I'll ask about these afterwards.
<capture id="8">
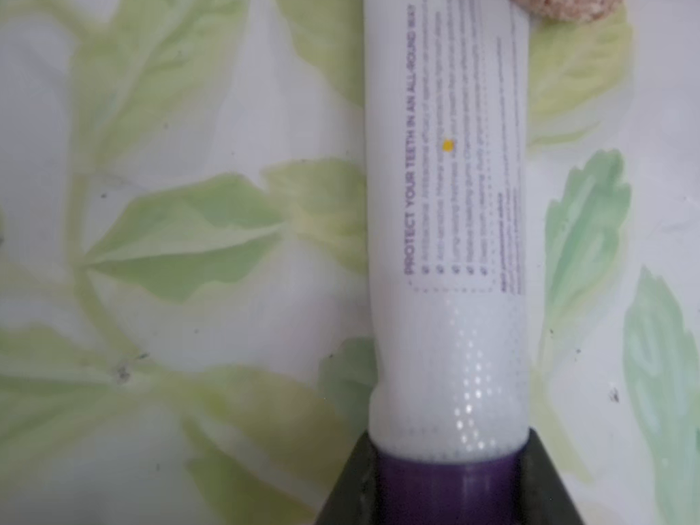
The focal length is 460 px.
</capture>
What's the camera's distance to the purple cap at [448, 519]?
About 80 millimetres
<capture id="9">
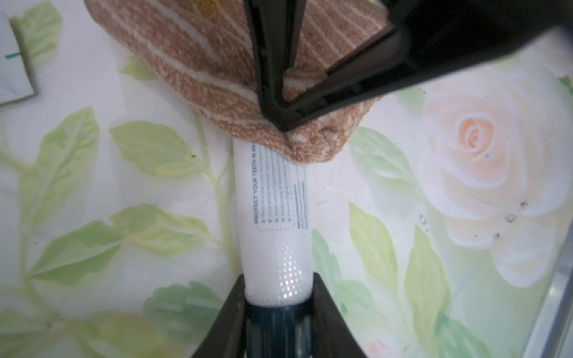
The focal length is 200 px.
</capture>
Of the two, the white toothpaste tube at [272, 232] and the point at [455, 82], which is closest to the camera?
The white toothpaste tube at [272, 232]
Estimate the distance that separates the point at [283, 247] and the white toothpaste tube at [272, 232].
About 7 millimetres
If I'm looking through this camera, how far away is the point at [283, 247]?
About 82 millimetres
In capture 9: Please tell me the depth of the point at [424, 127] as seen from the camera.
About 131 millimetres
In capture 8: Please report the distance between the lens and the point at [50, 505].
About 104 millimetres
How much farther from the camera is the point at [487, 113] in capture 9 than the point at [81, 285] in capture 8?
34 millimetres
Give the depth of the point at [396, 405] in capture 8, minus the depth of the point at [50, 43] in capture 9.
-21 millimetres
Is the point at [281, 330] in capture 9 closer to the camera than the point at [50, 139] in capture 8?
Yes
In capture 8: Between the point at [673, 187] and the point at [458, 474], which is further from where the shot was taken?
The point at [673, 187]
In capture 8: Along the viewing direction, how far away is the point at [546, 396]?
About 103 millimetres
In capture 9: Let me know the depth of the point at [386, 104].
About 130 millimetres
